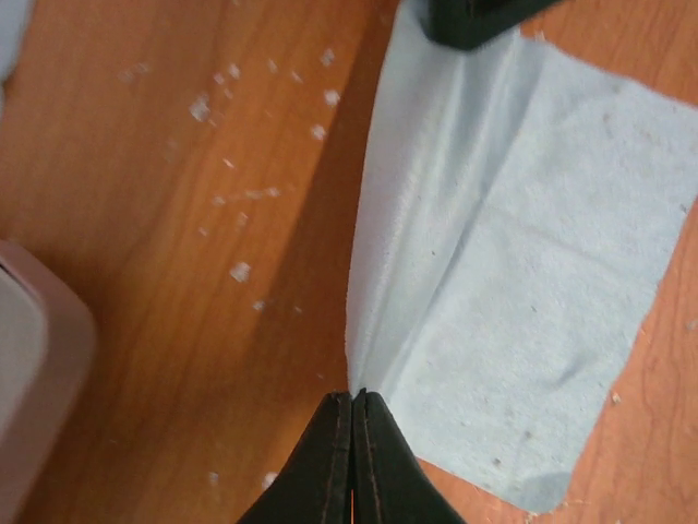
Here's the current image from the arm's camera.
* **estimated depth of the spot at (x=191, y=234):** 5.5 in
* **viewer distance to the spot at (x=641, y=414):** 5.3 in
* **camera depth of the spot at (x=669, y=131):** 5.4 in
